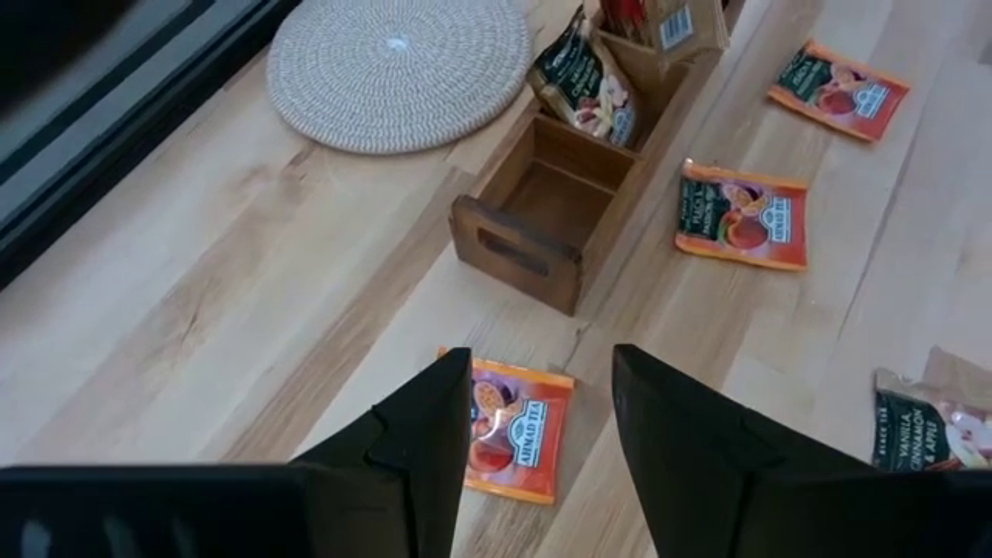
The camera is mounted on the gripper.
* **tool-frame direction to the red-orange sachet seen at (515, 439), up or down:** down
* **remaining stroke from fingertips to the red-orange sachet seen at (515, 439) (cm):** 11
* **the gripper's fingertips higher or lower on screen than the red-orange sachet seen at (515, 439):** higher
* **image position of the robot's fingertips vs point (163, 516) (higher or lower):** higher
